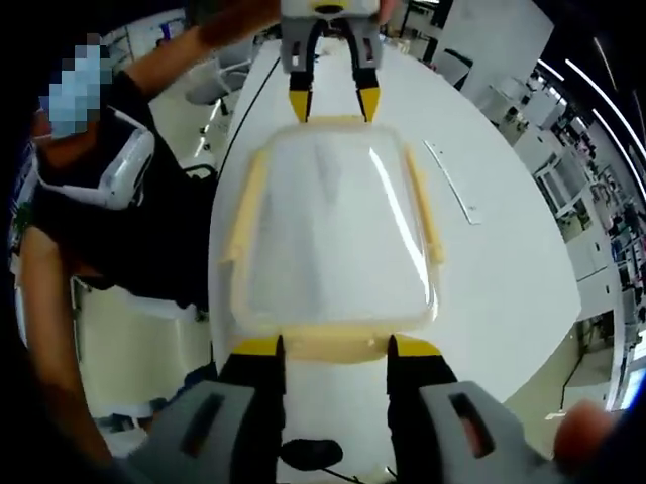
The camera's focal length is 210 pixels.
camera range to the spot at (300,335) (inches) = 5
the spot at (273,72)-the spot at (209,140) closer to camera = spot at (273,72)
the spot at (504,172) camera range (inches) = 22
